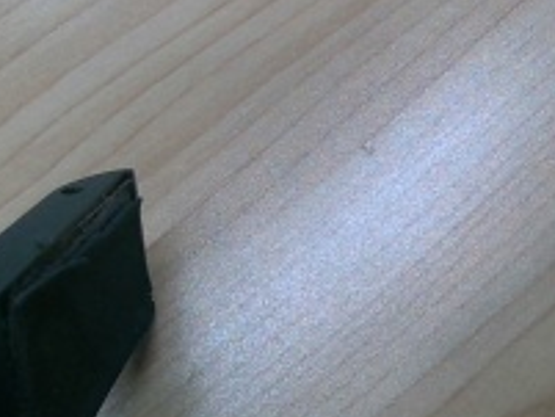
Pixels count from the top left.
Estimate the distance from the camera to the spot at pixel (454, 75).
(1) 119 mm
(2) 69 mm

1

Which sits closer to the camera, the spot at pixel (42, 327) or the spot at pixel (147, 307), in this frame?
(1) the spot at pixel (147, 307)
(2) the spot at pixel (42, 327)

2

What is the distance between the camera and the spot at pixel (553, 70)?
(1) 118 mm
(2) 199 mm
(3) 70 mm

1

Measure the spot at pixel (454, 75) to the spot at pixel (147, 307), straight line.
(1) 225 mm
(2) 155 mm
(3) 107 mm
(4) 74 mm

4

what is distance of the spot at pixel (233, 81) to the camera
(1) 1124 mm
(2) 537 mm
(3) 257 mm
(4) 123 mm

4

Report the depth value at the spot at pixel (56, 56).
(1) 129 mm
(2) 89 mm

1

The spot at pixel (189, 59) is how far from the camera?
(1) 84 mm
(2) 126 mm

2

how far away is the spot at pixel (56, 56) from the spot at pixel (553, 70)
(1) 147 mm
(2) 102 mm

2

